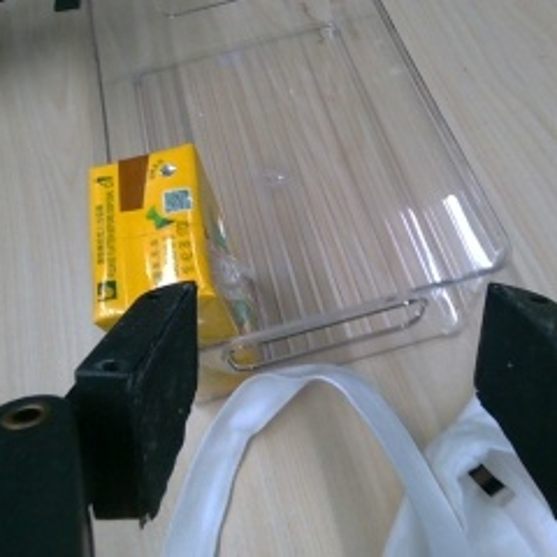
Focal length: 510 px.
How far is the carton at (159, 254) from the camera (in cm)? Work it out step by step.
Actual size ~ 3.9 cm
Endpoints: (91, 271), (206, 243)
Size in pixels = sqrt((206 - 91)**2 + (271 - 243)**2) = 118 px
Depth = focal length * actual size / size in pixels = 510 * 3.9 / 118 = 16.9 cm
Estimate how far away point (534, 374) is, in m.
0.08
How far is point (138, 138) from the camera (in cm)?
34.1
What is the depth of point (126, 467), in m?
0.07
